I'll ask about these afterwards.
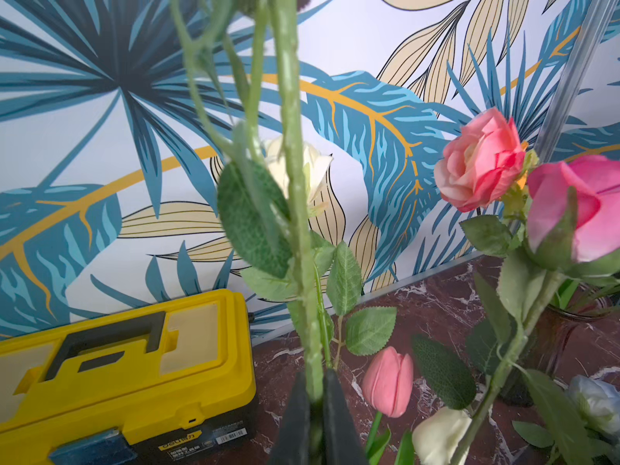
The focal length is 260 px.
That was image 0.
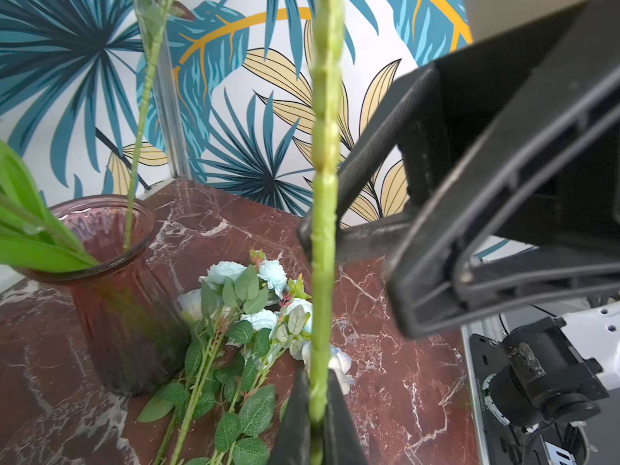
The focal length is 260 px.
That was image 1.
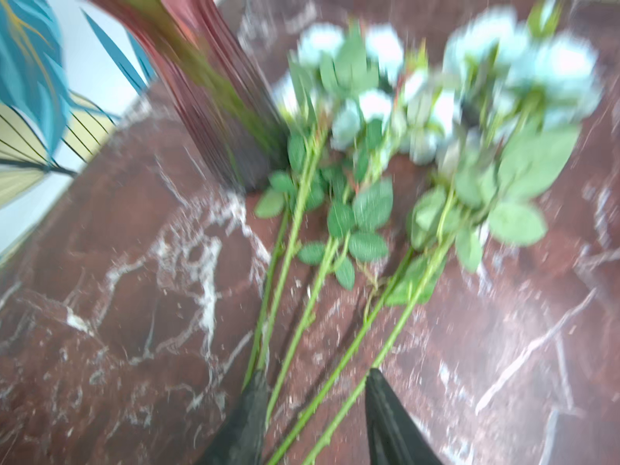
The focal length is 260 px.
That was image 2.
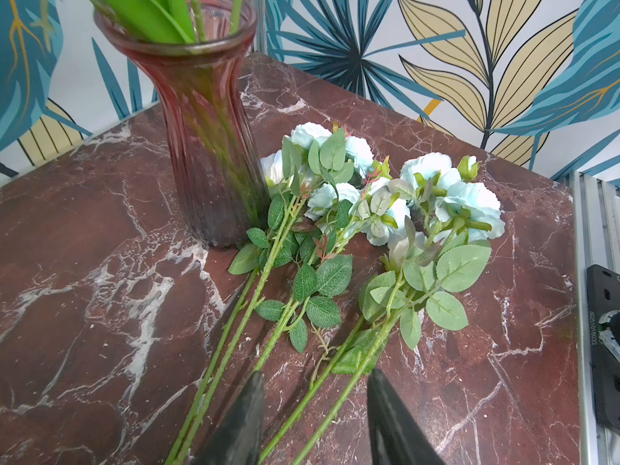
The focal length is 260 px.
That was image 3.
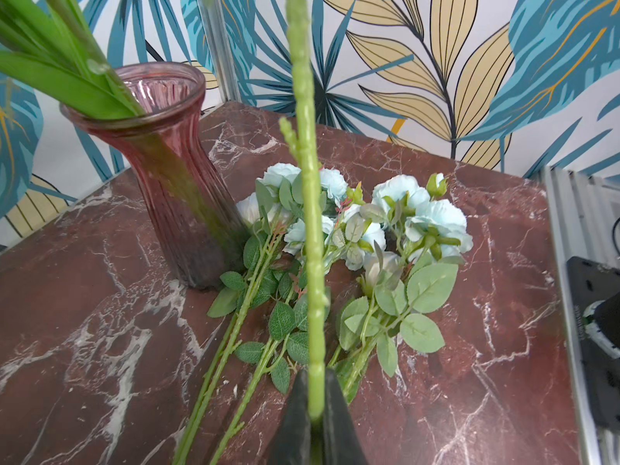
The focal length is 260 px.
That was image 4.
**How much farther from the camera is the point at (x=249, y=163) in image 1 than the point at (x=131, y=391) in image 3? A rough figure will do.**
42 cm

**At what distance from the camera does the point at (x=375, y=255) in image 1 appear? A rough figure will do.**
10 cm

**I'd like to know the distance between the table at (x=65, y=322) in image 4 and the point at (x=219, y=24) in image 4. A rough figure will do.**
62 cm

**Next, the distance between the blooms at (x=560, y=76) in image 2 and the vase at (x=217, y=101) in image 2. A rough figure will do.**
28 cm

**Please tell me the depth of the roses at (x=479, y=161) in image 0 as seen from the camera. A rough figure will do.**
20 cm

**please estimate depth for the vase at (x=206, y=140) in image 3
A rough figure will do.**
23 cm

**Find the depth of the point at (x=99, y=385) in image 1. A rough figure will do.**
33 cm

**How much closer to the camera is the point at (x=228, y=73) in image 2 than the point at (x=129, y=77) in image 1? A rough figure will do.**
33 cm

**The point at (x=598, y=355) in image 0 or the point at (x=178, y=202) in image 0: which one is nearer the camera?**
The point at (x=178, y=202) in image 0

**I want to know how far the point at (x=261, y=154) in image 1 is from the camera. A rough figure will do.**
64 cm

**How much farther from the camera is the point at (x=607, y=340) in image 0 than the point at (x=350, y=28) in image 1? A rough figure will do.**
9 cm

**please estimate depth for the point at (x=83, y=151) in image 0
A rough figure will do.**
33 cm

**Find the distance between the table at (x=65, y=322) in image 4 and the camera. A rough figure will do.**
32 cm

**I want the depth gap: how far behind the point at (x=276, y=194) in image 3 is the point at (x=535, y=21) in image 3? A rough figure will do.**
6 cm

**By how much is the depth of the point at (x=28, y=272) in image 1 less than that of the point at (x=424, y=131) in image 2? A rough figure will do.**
8 cm

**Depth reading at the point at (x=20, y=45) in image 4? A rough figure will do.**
16 cm

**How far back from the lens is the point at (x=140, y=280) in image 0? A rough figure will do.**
43 cm

